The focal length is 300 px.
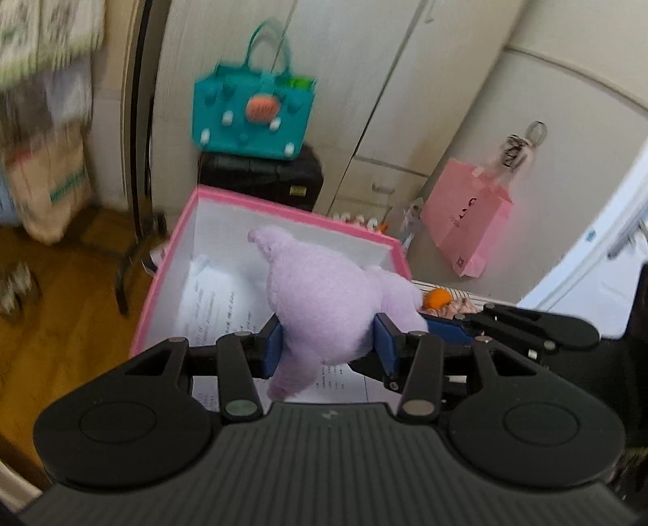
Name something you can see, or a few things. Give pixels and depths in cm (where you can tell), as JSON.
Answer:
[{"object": "white door", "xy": [587, 275]}, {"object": "pink box", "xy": [284, 211], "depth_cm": 27.4}, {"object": "pink paper bag", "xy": [466, 227], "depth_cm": 82.3}, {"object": "black case", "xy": [261, 176], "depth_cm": 77.9}, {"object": "floor", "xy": [61, 316]}, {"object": "teal bag", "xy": [253, 115], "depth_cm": 65.9}]

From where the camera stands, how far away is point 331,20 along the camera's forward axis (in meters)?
0.681

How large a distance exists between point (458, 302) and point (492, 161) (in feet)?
2.124

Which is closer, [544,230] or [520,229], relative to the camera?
[544,230]

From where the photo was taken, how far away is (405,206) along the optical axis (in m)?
1.193

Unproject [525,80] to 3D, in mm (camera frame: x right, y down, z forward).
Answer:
(647, -556, 712)

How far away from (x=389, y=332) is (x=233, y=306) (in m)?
0.223

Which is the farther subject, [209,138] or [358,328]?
[209,138]

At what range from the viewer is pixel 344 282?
0.152 meters

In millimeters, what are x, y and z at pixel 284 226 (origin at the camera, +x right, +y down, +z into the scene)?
(-41, -22, 284)

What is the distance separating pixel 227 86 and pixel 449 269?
87.1cm

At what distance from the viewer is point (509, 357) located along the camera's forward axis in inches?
3.00

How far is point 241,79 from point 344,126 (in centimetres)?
41.2

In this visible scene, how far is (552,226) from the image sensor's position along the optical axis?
1.993 ft

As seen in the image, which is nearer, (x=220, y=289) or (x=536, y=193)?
(x=220, y=289)

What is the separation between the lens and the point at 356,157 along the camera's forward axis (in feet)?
3.443

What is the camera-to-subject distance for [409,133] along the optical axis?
1002 millimetres

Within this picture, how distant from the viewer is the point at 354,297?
148mm
